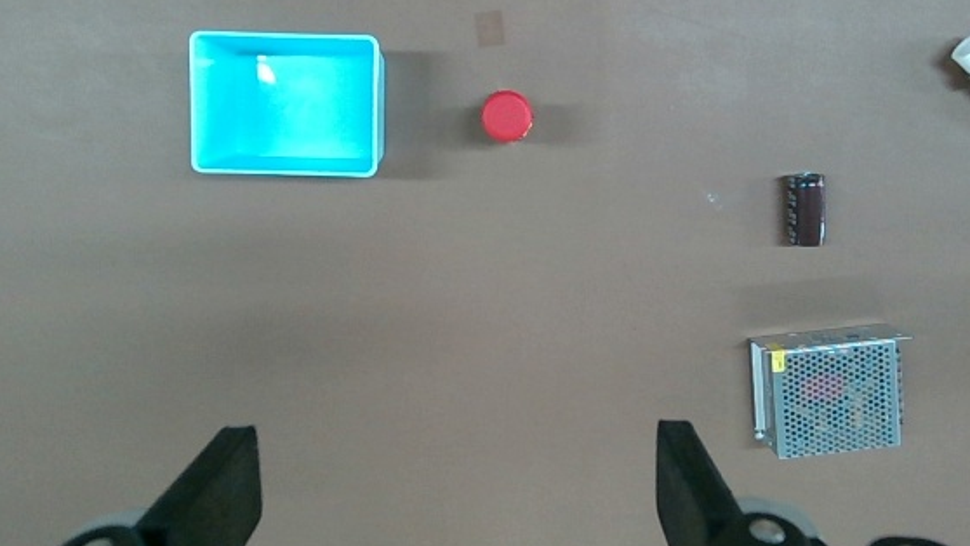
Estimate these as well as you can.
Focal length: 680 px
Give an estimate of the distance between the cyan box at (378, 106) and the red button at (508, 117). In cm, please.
around 10.3 centimeters
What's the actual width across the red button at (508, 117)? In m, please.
around 0.040 meters
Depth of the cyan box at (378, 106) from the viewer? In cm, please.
around 52.5 centimeters
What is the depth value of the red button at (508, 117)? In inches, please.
around 20.2 inches
